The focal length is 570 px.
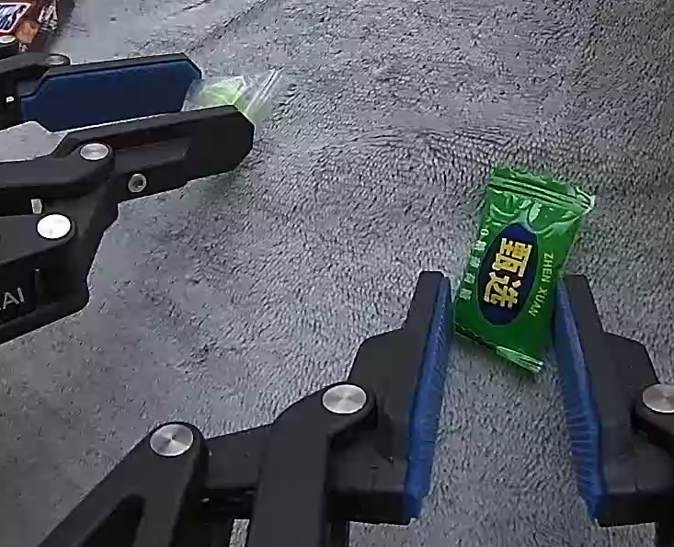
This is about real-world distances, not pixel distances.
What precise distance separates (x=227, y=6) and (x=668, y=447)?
18.9 cm

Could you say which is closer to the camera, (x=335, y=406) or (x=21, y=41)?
(x=335, y=406)

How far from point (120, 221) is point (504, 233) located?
0.117m

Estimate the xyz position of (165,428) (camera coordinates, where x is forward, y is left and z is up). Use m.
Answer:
(0.082, 0.027, -0.024)

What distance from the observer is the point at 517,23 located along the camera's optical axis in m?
0.147

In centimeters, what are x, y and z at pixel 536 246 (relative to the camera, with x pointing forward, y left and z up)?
(11.7, -4.3, 0.5)

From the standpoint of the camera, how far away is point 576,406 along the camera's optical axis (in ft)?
0.280

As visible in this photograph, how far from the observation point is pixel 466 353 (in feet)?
0.411

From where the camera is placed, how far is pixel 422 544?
11.6 centimetres

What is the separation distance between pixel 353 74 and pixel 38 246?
0.341ft

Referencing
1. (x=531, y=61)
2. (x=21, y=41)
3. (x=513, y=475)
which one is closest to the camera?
(x=513, y=475)

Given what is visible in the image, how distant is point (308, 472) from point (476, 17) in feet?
0.447

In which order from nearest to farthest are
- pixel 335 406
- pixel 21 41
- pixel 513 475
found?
pixel 335 406 < pixel 513 475 < pixel 21 41

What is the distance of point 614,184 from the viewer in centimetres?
12.4

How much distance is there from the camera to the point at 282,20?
0.575ft

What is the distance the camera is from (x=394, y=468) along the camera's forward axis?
0.077 m

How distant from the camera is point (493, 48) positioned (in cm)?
14.7

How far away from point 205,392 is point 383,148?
0.263ft

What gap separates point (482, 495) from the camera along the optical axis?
0.116 m

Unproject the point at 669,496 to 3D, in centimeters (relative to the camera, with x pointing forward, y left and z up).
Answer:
(6.3, -4.1, -3.3)

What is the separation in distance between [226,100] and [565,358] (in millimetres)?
120

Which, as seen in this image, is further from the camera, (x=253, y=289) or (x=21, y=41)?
(x=21, y=41)

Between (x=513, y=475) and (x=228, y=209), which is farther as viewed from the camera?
(x=228, y=209)
